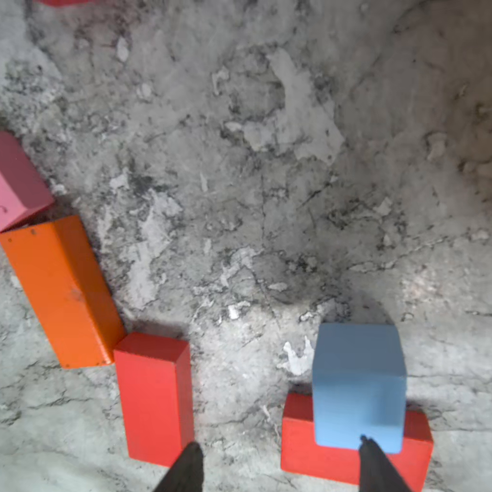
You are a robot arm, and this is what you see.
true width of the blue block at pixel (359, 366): 2.9 centimetres.
